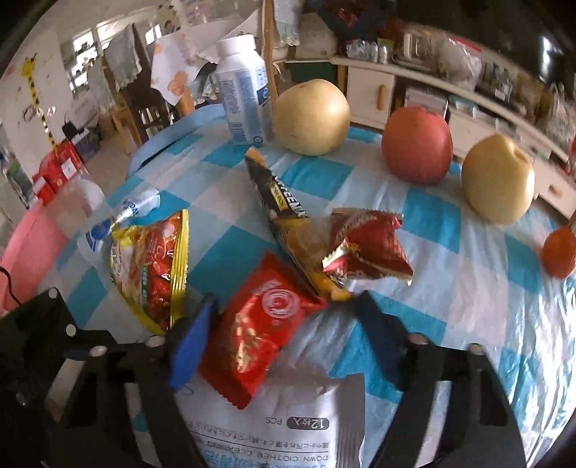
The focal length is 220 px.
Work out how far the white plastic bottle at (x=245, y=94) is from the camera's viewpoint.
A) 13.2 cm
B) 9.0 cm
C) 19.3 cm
C

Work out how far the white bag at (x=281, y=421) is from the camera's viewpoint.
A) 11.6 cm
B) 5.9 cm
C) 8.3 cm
C

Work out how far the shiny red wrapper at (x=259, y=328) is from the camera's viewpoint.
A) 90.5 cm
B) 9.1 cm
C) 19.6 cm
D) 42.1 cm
B

